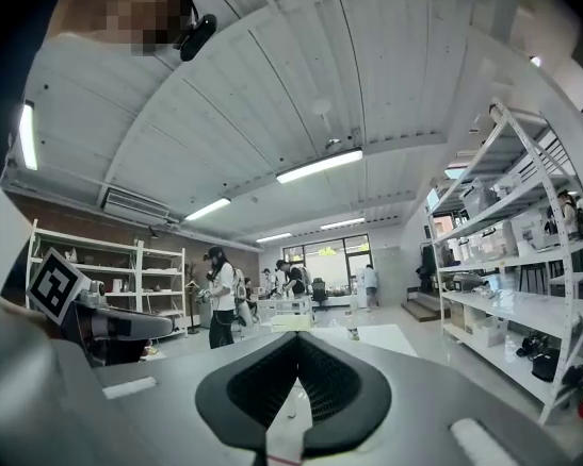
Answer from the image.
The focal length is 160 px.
- For this image, determine the depth of pixel (421,337). (Unit: m)
- 1.69 m
- For this image, determine the depth of pixel (187,183). (Unit: m)
- 2.54 m
- For this image, determine the depth of pixel (430,358). (Unit: m)
- 1.16 m
